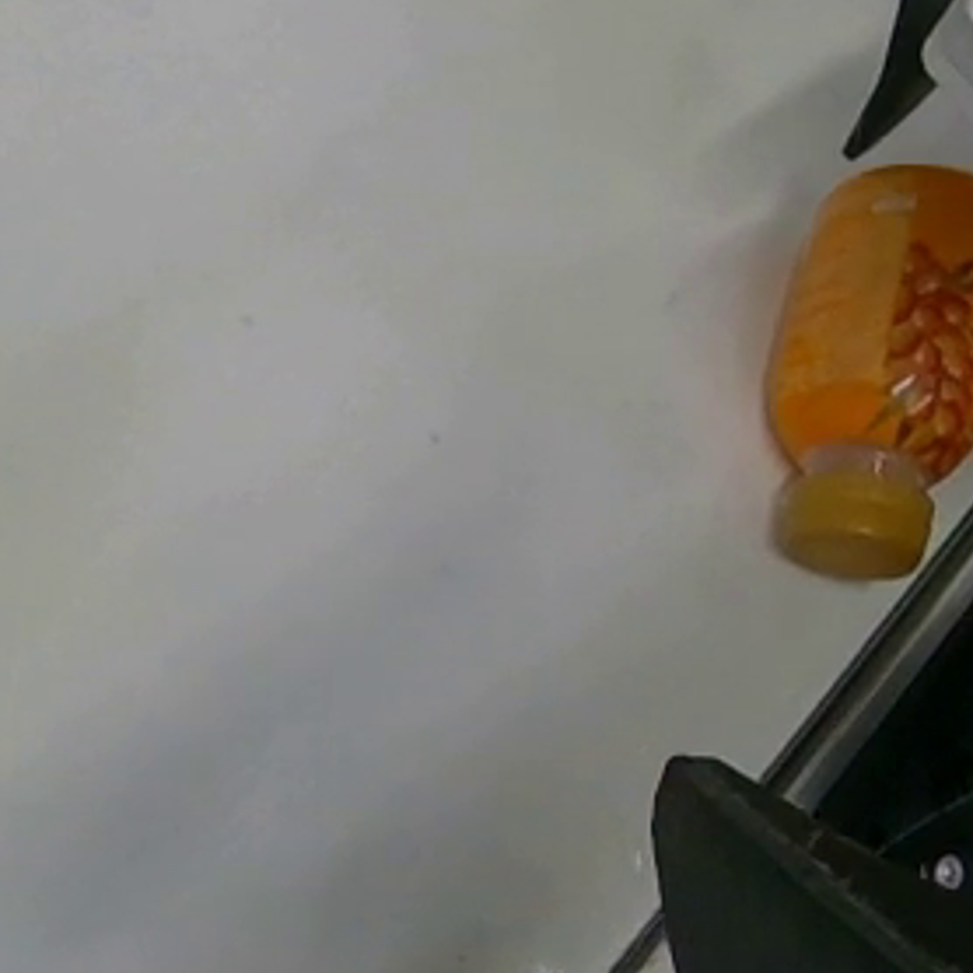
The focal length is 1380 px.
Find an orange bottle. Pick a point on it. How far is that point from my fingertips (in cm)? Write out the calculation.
Where the fingertips would meet: pixel (272, 779), depth ≈ 14.9 cm
Orange bottle: pixel (908, 278), depth ≈ 39.0 cm
Forward = object depth − fingertip depth = 39.0 − 14.9 = 24.1 cm
Right of the fingertips ≈ 17.1 cm
Down from the fingertips ≈ -11.6 cm
Total distance = √(forward² + right² + down²) = √(24.1² + 17.1² + (-11.6)²) = 31.7 cm
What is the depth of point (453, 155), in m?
0.407
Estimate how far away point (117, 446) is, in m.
0.350
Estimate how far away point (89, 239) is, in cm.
36.0
